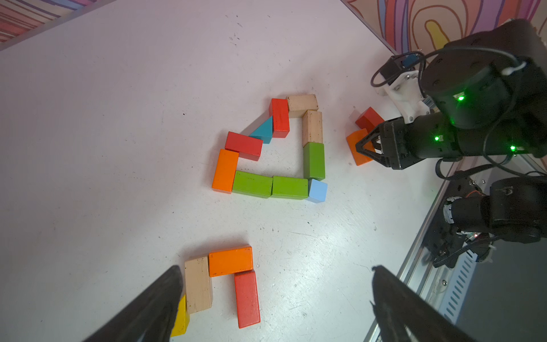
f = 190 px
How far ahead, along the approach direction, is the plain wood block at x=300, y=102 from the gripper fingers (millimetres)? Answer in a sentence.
The forward offset of the plain wood block at x=300, y=102 from the gripper's fingertips along the gripper's axis is 306 millimetres.
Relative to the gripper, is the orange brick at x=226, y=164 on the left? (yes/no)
Yes.
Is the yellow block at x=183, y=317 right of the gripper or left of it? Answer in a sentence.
To bring the tool in line with the yellow block at x=183, y=317, nudge it left.
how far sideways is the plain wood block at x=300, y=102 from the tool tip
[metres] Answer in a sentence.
I need to move sideways to line up with the plain wood block at x=300, y=102, and the move is 0.049 metres to the right.
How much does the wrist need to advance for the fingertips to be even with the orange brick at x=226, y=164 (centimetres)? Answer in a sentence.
In the gripper's forward direction, the gap from the tips to the orange brick at x=226, y=164 measures 20.5 centimetres.
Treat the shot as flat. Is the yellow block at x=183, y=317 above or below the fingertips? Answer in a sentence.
The yellow block at x=183, y=317 appears below the fingertips in the shot.
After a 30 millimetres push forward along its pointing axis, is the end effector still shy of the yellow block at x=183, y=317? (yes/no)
Yes.
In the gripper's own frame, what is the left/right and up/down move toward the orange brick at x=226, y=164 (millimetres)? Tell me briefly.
It's 74 millimetres to the left and 42 millimetres down.
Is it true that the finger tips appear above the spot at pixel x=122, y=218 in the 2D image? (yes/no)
No.
